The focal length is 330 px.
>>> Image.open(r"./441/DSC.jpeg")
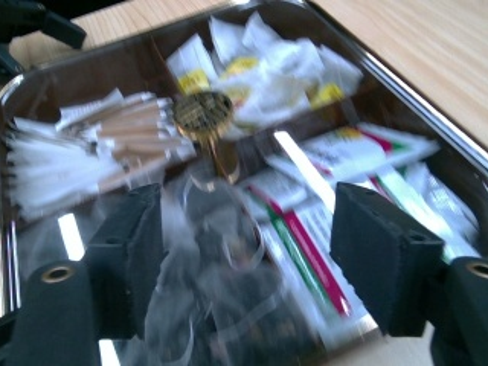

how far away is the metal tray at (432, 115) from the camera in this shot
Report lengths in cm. 20.0 centimeters.
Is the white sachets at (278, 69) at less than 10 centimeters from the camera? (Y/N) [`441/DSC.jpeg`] N.
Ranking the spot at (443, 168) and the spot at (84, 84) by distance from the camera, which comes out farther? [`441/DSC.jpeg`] The spot at (84, 84).
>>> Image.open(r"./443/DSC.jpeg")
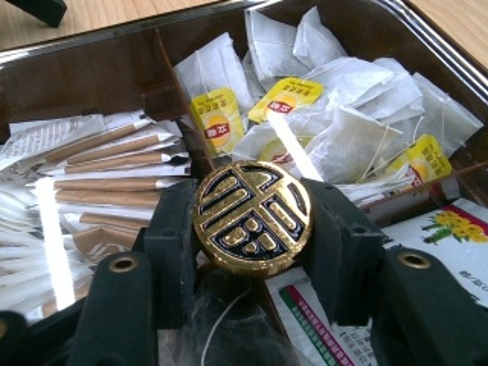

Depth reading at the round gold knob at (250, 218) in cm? 9.1 centimeters.
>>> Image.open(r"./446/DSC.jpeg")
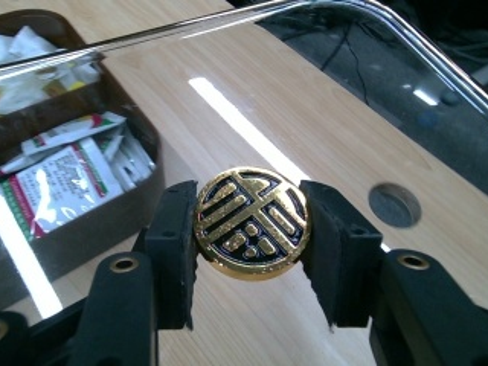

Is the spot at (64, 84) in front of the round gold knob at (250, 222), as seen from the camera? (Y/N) N.
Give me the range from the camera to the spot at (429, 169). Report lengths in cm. 35.4 centimeters.
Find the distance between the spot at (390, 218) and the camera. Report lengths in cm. 31.5 centimeters.
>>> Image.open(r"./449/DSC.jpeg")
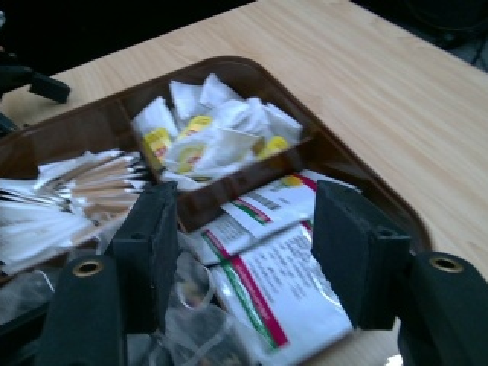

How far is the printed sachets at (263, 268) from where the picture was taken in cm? 20.1 centimeters.
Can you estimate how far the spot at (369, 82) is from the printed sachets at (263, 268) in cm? 27.3 centimeters.
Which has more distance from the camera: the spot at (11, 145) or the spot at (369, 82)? The spot at (369, 82).
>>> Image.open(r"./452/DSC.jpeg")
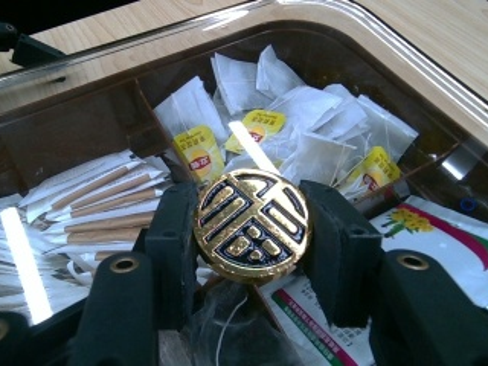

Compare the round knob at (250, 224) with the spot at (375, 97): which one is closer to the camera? The round knob at (250, 224).
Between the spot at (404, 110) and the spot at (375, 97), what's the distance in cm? 1.9 centimeters.
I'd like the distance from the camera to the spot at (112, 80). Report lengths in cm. 18.3 centimeters.
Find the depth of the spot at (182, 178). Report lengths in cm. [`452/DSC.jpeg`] 18.4 centimeters.
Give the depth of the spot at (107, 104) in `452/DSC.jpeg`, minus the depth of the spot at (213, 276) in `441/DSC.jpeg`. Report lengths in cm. 3.4 centimeters.
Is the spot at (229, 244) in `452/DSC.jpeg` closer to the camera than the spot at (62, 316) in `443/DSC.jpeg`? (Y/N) N.
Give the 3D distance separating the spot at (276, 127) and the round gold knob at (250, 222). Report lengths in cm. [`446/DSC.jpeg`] 27.7 centimeters.
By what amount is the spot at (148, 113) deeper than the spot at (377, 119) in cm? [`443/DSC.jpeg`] 3.7 centimeters.
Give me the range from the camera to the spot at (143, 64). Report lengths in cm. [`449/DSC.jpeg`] 41.9 centimeters.
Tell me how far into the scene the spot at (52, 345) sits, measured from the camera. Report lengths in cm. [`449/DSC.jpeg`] 4.6 centimeters.
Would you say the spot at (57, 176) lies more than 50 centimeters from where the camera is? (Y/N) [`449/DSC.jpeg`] N.
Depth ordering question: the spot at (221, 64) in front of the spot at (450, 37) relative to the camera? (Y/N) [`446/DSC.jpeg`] Y.
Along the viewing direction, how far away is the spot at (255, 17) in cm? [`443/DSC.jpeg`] 18.0 centimeters.
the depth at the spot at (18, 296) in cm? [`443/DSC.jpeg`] 10.3 centimeters.
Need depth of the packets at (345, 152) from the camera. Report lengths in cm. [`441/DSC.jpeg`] 20.2 centimeters.
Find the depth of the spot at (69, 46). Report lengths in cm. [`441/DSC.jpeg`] 35.3 centimeters.
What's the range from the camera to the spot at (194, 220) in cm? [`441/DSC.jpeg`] 17.1 centimeters.
